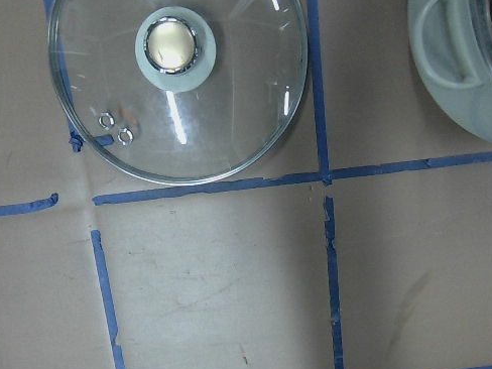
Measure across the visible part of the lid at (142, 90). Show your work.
Physical size ≈ 23.4 cm
Edges: (56, 90), (302, 90)
Size in pixels = 302 − 56 = 246 px
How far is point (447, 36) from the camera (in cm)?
33.4
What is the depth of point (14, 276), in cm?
48.8
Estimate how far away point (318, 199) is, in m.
0.47
